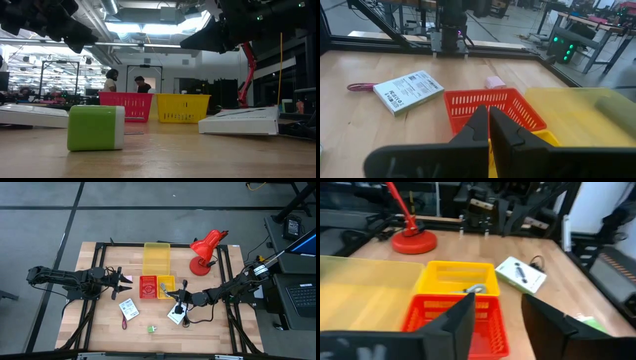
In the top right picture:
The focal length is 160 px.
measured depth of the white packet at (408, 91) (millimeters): 331
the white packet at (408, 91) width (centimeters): 11.7
